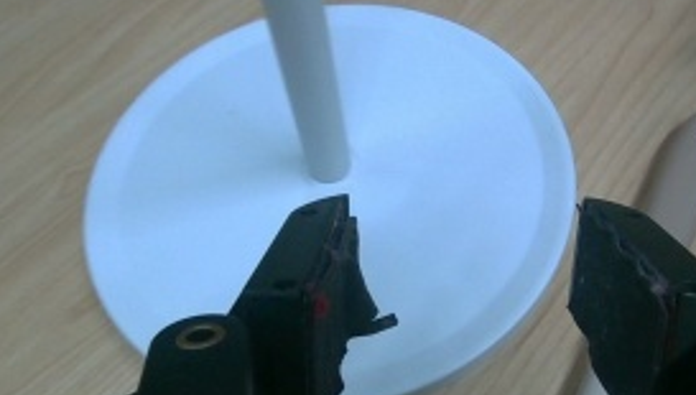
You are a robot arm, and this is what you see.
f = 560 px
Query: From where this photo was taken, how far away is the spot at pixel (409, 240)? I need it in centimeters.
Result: About 22.2 centimeters.
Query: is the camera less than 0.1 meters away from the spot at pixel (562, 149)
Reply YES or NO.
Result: NO.
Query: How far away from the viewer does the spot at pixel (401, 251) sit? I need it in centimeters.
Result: About 22.0 centimeters.
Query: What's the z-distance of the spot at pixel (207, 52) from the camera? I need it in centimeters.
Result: About 29.6 centimeters.
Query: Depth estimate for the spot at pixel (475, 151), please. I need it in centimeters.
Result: About 24.1 centimeters.
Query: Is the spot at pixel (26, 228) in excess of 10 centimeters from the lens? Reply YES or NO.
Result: YES.
